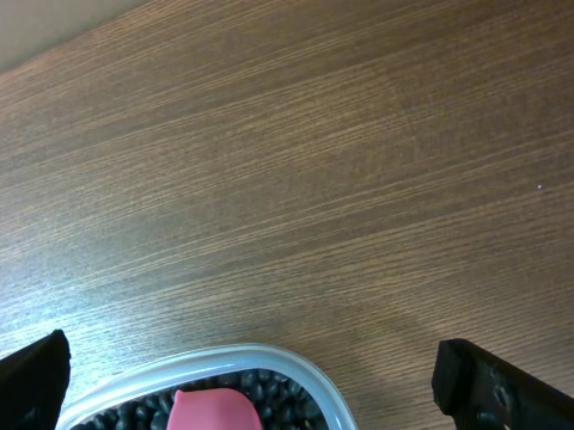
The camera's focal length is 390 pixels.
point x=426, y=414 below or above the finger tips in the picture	below
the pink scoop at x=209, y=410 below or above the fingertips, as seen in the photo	below
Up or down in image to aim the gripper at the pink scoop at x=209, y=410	down
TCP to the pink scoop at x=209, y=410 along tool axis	2.2 inches
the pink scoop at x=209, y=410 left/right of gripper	left
